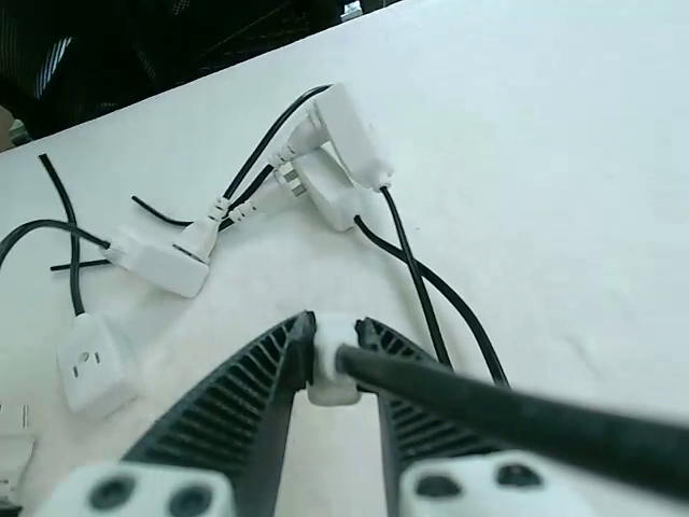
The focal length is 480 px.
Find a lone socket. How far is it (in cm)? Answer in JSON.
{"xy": [92, 367], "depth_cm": 23.4}
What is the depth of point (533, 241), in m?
0.238
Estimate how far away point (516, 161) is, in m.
0.267
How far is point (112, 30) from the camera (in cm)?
60.9
